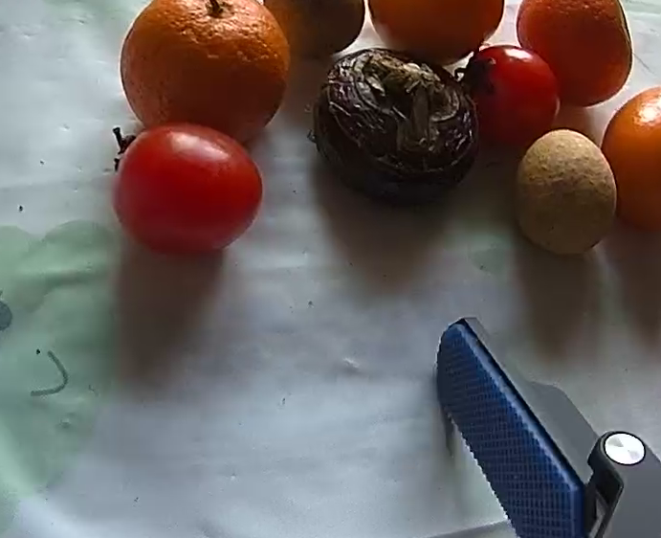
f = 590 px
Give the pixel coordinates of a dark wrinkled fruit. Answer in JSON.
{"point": [395, 122]}
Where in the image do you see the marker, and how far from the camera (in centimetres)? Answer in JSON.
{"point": null, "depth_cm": null}
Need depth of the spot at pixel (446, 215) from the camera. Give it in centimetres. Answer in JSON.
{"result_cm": 14.0}
